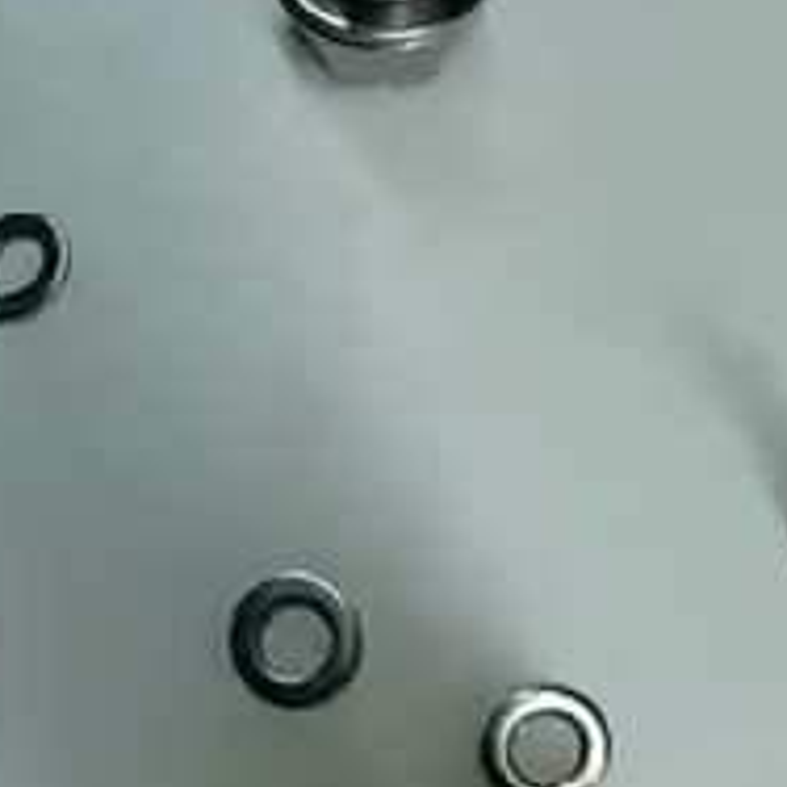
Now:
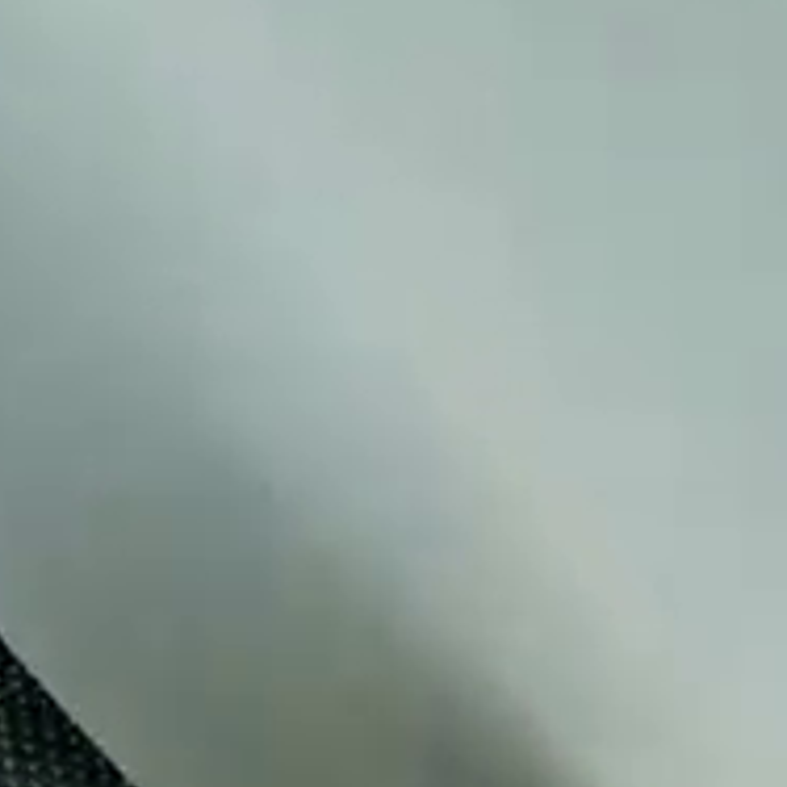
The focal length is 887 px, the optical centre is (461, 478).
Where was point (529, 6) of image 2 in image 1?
out of view
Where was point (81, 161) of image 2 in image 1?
out of view
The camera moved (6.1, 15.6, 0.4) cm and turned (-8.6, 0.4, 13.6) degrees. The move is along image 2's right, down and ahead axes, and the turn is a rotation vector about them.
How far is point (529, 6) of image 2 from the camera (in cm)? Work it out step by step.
Same point in image 1: out of view, so can't triangulate
Estimated depth ≈ 12.8 cm
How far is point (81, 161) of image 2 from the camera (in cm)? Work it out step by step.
Same point in image 1: out of view, so can't triangulate
Estimated depth ≈ 12.4 cm
